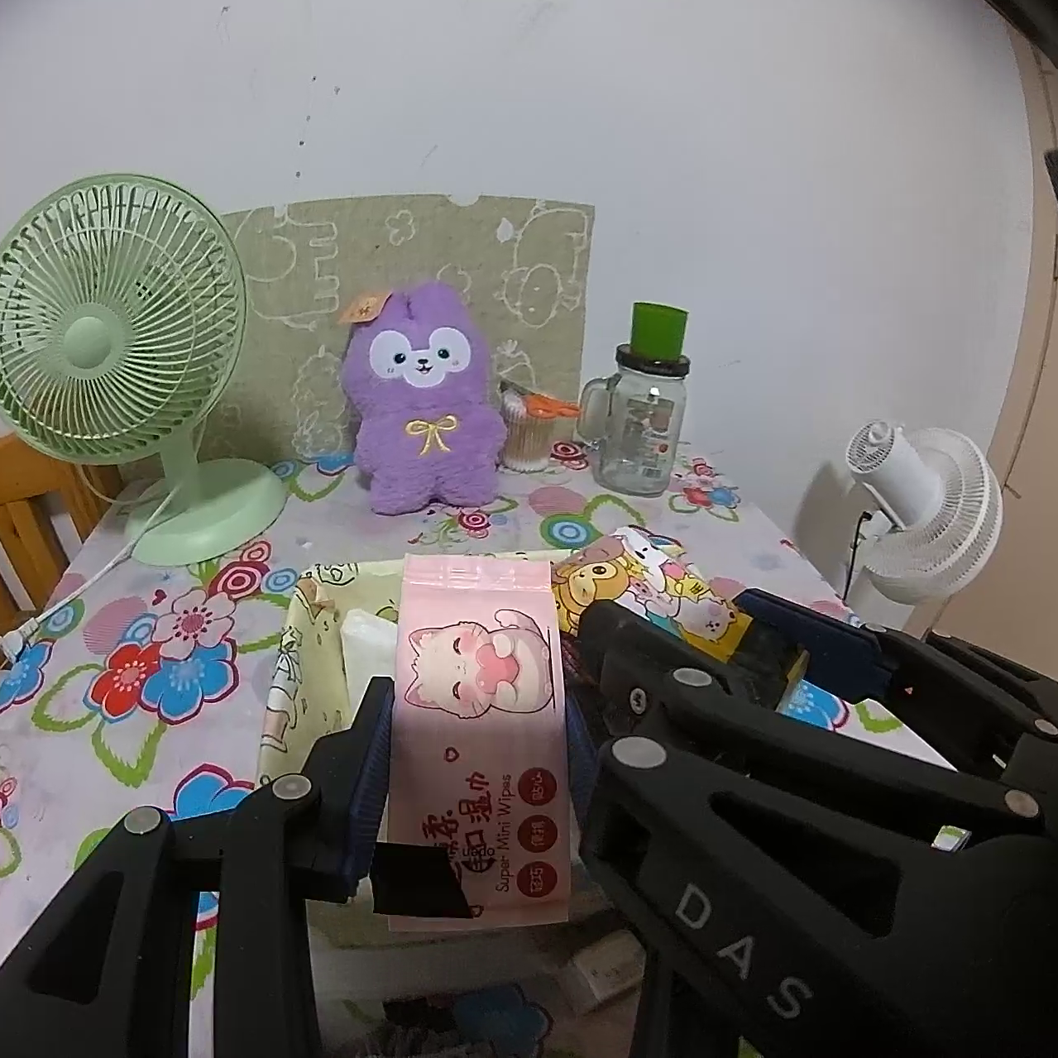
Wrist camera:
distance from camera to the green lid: 0.404 m.
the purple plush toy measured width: 0.119 m.
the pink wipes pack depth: 0.102 m.
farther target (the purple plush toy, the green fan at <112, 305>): The purple plush toy.
